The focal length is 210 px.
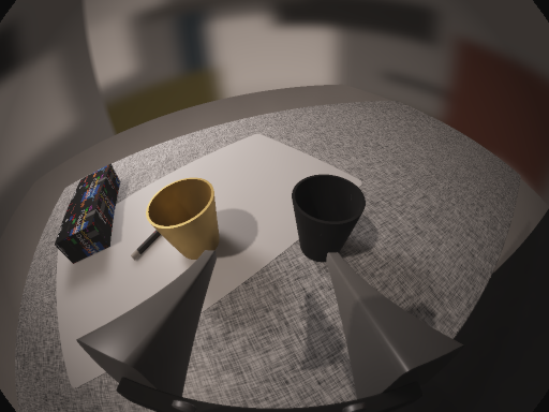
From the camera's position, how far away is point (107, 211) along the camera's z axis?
0.285m

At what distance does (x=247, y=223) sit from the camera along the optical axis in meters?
0.281

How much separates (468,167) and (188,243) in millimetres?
654

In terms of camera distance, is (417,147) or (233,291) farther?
(417,147)

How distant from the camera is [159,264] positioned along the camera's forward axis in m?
0.234

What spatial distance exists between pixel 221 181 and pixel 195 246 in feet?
0.547

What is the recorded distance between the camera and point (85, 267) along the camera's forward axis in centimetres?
22.2

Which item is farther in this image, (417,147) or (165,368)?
(417,147)

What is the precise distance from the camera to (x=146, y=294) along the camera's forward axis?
20.1 centimetres

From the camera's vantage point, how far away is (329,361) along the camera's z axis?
14.8cm

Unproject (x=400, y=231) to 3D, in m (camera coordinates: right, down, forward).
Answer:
(0.179, 0.036, 0.253)

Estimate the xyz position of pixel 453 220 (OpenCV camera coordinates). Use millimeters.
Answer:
(303, 25, 255)

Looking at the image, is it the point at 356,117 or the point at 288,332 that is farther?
the point at 356,117

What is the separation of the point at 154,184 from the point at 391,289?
1.446ft

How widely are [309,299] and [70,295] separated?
0.355 meters

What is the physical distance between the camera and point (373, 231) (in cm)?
25.8

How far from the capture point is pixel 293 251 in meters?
0.245
